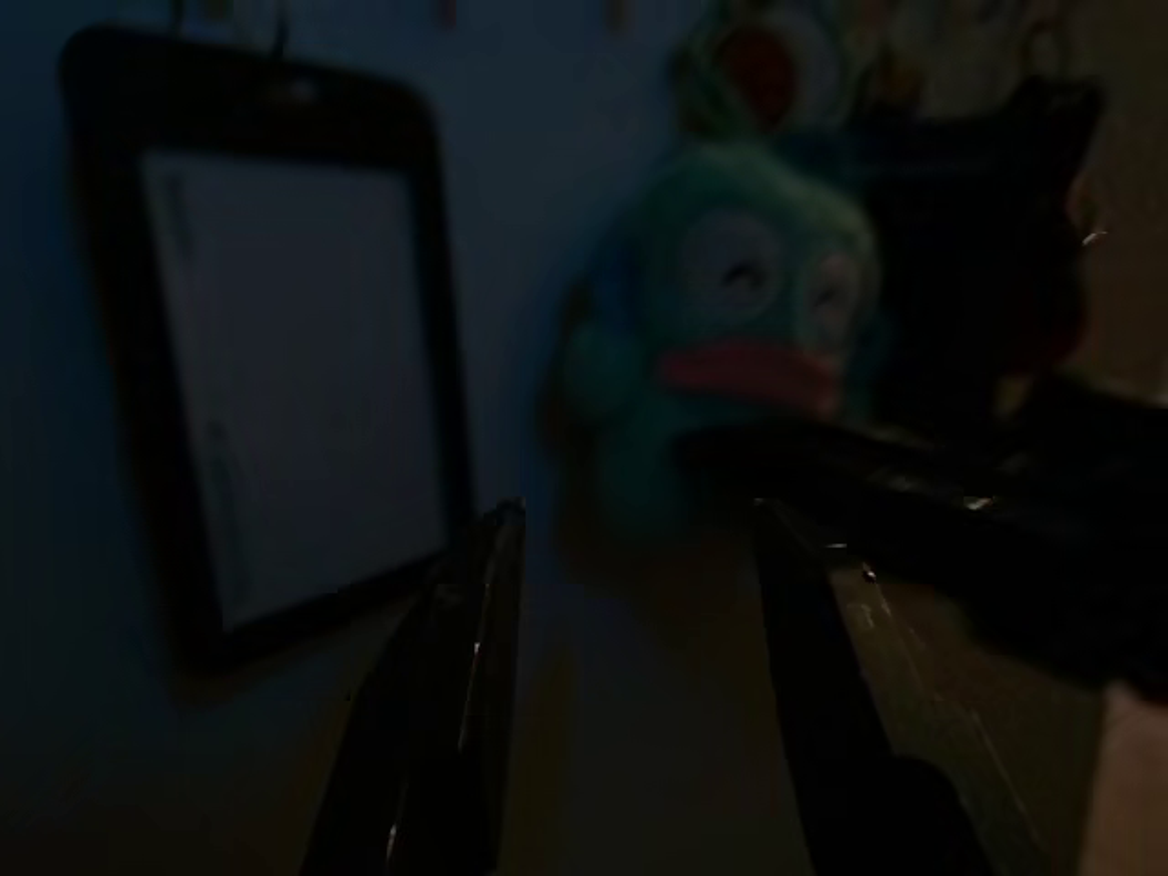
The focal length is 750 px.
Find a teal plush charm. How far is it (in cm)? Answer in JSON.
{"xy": [732, 309], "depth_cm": 17.0}
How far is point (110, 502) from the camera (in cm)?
13.3
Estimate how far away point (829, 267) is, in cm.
17.1
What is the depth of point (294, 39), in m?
0.13
